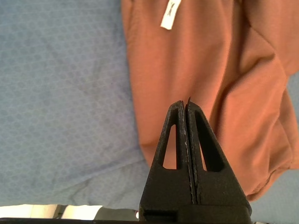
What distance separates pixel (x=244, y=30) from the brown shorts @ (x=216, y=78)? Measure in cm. Roughly 7.7 centimetres
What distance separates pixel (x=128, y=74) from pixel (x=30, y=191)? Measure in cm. Roughly 17.2 centimetres
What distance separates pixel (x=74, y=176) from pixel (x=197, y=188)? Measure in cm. Roughly 20.5 centimetres
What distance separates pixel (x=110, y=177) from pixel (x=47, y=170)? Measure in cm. Roughly 7.3 centimetres
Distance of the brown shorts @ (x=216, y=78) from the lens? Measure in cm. Roughly 23.5 centimetres
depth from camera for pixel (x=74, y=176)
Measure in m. Roughly 0.244 metres
